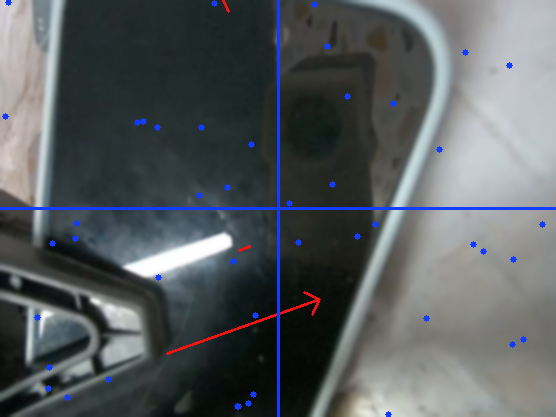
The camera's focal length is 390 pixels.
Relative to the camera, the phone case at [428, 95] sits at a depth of 73 mm.
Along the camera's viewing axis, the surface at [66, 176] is 79 mm out.
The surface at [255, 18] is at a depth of 72 mm.
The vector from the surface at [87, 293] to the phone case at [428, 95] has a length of 72 mm.
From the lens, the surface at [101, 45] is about 75 mm away.
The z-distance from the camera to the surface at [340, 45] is 74 mm.
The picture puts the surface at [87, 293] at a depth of 73 mm.
